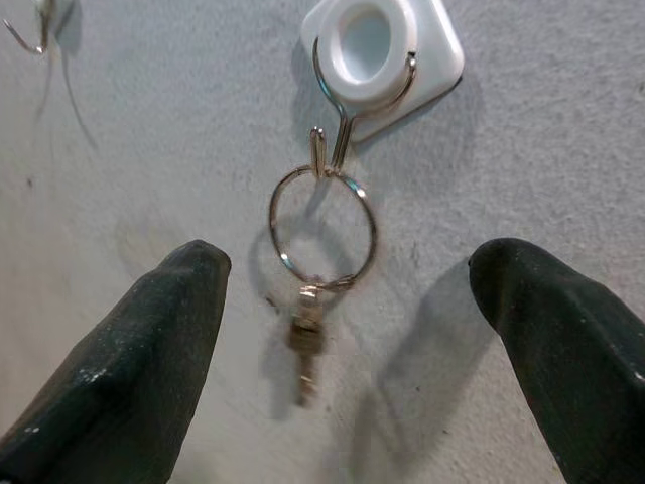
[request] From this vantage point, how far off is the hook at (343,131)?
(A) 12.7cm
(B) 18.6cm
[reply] (A)
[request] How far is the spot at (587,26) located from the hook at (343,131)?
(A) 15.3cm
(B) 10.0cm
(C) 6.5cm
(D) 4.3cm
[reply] (C)
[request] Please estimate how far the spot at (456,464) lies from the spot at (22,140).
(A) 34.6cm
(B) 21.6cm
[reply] (A)
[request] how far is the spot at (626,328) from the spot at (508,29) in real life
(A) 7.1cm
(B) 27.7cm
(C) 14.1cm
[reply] (A)
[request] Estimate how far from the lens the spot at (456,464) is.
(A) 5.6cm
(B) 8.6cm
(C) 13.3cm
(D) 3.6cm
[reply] (C)
